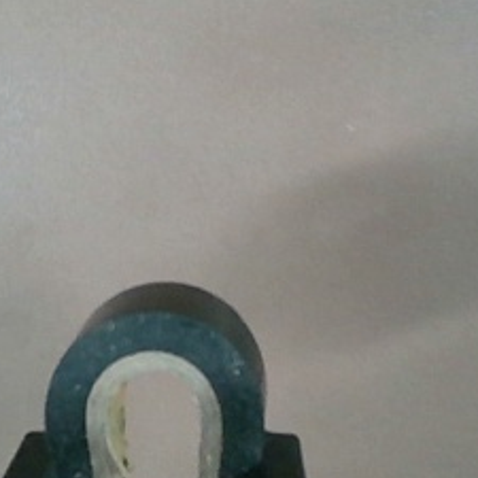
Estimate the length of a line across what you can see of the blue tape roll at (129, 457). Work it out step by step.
Real size ≈ 3.6 cm
Opposite edges: (54, 457), (260, 457)
Apparent size = 260 − 54 = 206 px
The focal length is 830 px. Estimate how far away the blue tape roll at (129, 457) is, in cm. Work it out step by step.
Depth = focal length × real size ÷ apparent size = 830 × 3.6 ÷ 206 = 14.5 cm
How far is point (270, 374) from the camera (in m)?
0.28
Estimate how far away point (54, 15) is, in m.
0.27
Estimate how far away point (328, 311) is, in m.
0.28
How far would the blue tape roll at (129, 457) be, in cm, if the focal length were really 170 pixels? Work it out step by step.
Depth = focal length × real size ÷ apparent size = 170 × 3.6 ÷ 206 = 3.0 cm
